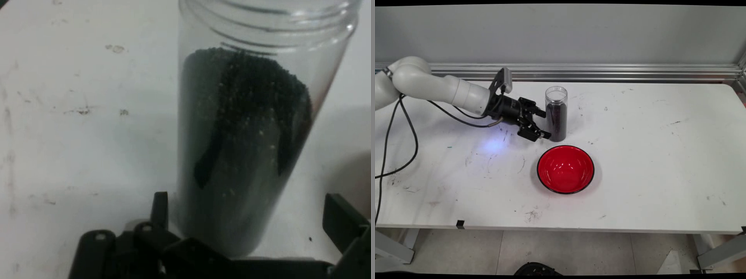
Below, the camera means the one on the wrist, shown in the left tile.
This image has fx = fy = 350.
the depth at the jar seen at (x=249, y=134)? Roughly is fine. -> around 15 centimeters
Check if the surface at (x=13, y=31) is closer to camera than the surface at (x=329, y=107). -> no
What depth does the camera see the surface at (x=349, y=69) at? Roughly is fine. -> around 36 centimeters
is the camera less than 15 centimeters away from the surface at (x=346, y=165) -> no
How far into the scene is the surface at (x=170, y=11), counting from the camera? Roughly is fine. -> around 42 centimeters
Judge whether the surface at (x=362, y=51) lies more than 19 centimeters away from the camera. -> yes
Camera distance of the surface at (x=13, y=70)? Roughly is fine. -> around 34 centimeters
